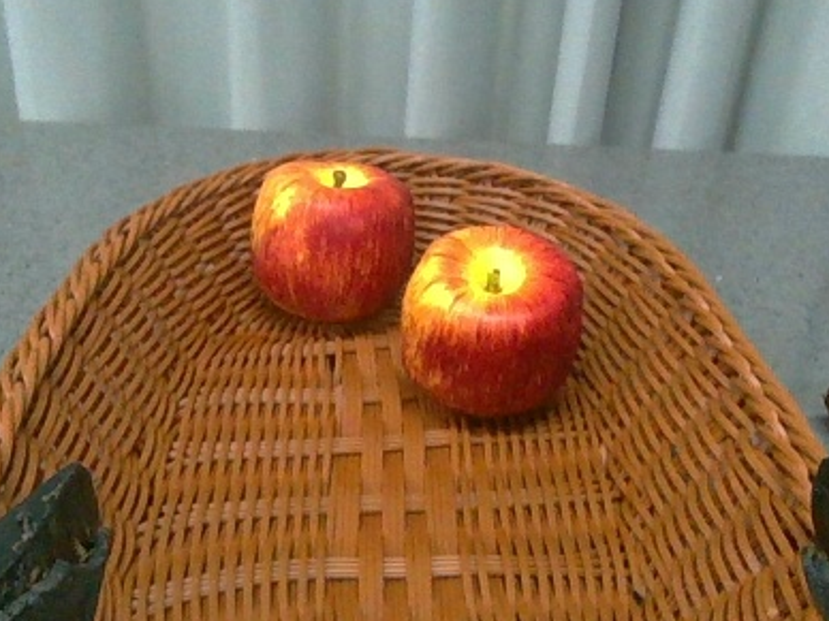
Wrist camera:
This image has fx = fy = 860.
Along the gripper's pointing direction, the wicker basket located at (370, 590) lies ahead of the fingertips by 4 inches.
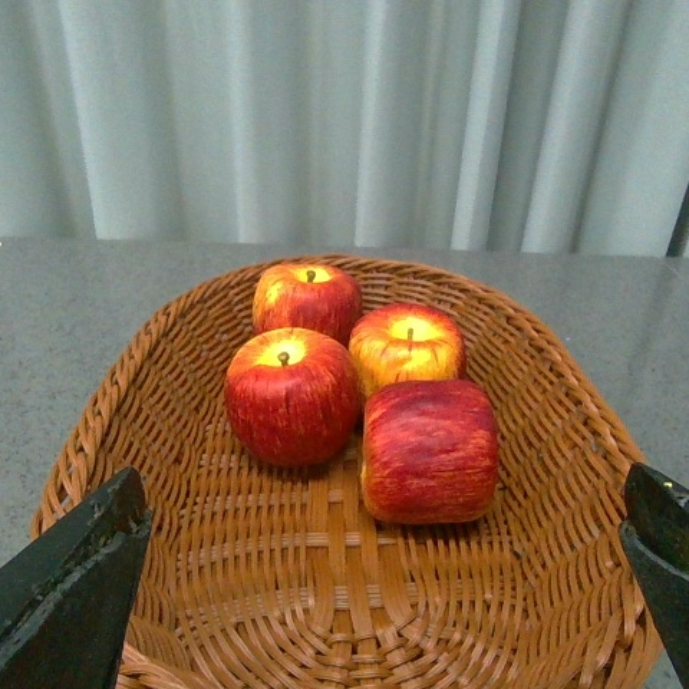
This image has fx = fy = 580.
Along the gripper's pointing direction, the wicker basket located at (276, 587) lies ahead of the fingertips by 3 inches.
